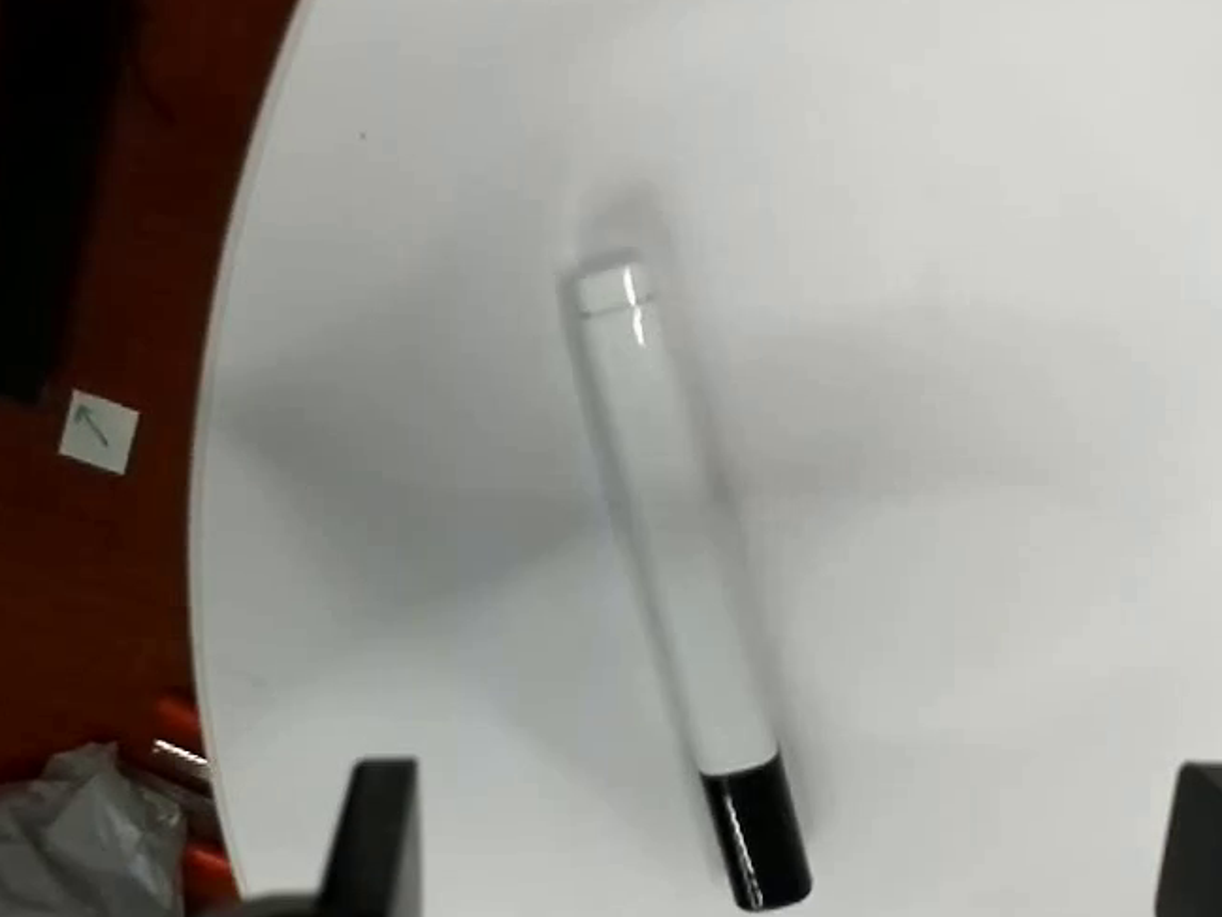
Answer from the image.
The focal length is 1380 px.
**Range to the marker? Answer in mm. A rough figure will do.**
Approximately 266 millimetres

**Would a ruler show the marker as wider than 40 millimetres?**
No

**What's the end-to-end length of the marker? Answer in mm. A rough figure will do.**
Approximately 133 millimetres

